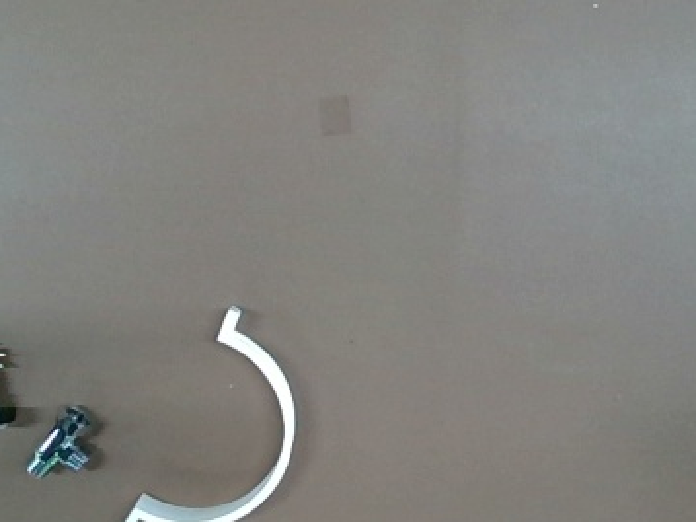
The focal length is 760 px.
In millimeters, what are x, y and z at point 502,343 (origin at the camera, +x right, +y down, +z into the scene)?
(121, 66, 596)

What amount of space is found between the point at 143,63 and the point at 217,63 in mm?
56

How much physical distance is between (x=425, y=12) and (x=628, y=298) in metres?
0.273

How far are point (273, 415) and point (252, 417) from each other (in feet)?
0.056

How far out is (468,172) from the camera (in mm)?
586

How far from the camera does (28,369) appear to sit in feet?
1.945

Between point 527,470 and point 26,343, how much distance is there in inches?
16.18

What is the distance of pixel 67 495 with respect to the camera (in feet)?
1.970

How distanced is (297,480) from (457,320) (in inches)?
7.11

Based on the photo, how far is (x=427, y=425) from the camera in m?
0.601

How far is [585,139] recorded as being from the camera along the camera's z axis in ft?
1.919

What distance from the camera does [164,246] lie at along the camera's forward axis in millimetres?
587

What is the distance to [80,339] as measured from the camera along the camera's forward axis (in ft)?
1.942

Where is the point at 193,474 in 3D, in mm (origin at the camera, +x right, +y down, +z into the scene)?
(-123, 171, 601)

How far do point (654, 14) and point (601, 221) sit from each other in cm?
16.2

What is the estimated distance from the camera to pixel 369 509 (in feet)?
1.985

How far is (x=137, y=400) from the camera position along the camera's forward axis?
1.955ft

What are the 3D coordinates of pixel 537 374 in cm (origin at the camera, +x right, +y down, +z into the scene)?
(15.0, 9.1, 59.8)
